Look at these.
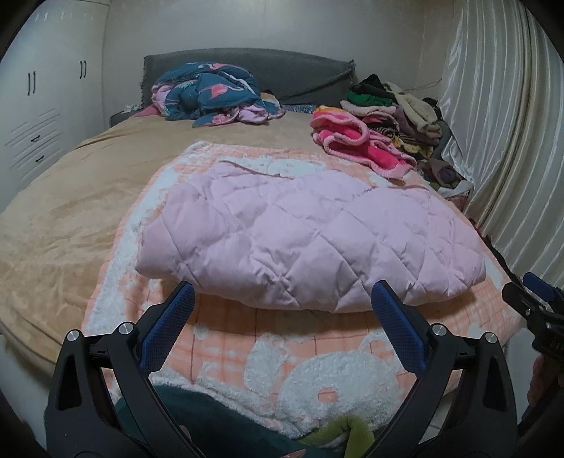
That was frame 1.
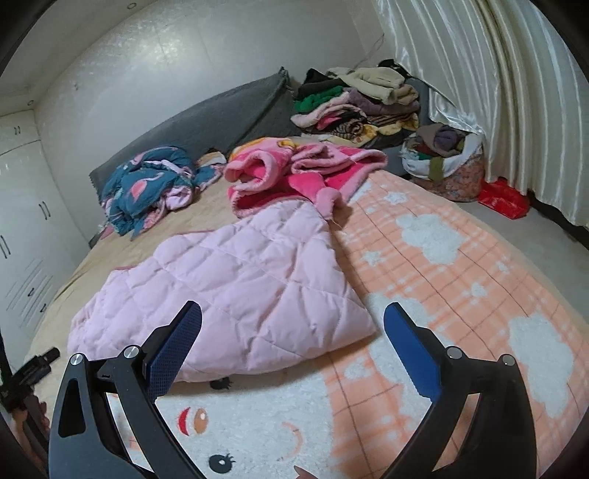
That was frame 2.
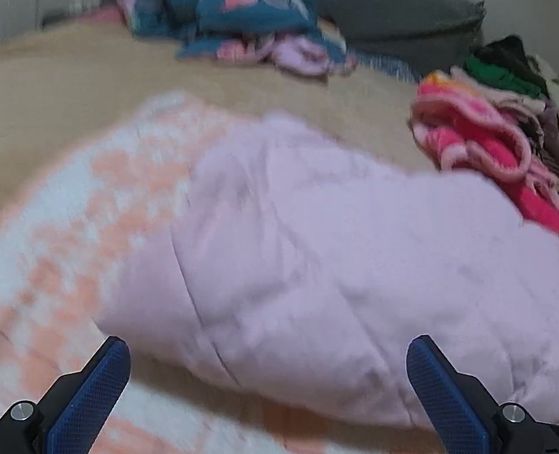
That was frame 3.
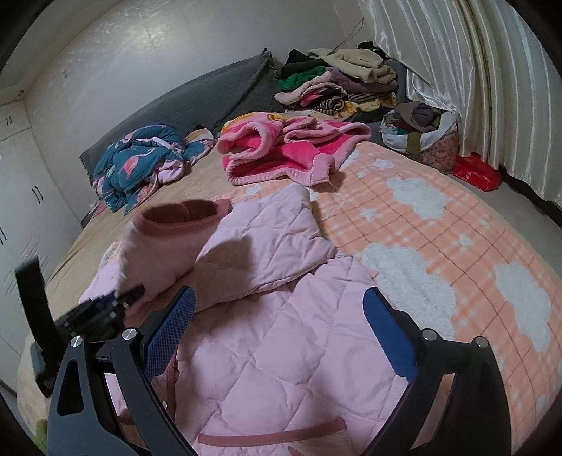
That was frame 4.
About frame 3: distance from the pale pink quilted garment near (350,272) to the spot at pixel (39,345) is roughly 8.3 inches
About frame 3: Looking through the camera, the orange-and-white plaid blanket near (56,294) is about 8.5 inches away.
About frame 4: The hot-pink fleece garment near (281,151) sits 24.2 inches from the camera.
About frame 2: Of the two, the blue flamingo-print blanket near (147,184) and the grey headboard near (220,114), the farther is the grey headboard.
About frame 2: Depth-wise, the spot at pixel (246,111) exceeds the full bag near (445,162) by 26.0 inches.
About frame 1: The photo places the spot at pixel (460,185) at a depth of 48.7 inches.
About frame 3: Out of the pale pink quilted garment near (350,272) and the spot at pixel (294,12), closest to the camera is the pale pink quilted garment near (350,272).
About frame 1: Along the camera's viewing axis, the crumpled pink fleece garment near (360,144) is 33.0 inches out.
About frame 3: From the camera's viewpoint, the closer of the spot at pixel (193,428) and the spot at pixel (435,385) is the spot at pixel (435,385).
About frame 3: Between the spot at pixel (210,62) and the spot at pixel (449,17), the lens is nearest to the spot at pixel (210,62).
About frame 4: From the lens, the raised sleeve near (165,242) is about 7.8 inches away.
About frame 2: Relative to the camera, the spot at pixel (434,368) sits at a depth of 2.2 inches.
